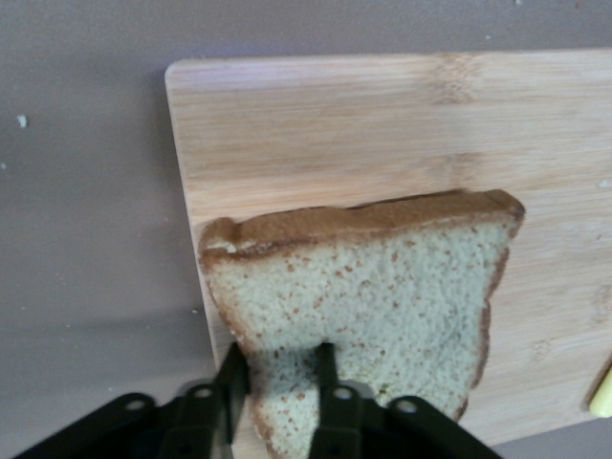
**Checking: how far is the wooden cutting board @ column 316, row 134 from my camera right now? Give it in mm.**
128

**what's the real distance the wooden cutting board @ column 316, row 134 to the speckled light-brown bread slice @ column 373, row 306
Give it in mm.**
67

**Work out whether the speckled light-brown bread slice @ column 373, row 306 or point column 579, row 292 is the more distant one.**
point column 579, row 292

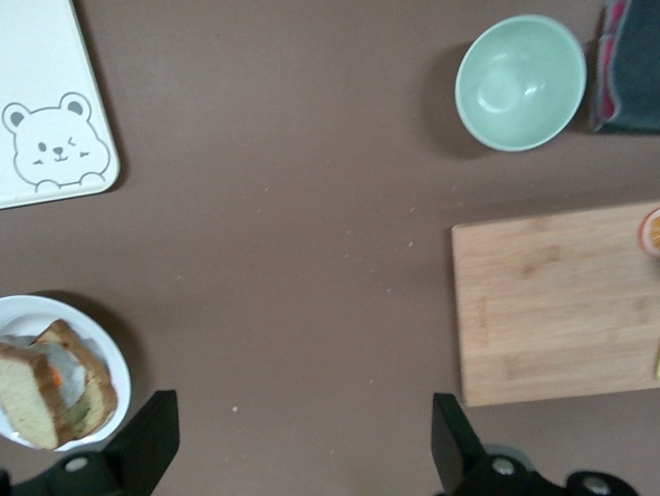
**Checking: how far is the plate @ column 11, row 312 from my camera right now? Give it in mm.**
544

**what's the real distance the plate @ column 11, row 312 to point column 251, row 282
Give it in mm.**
306

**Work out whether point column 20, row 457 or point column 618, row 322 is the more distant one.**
point column 20, row 457

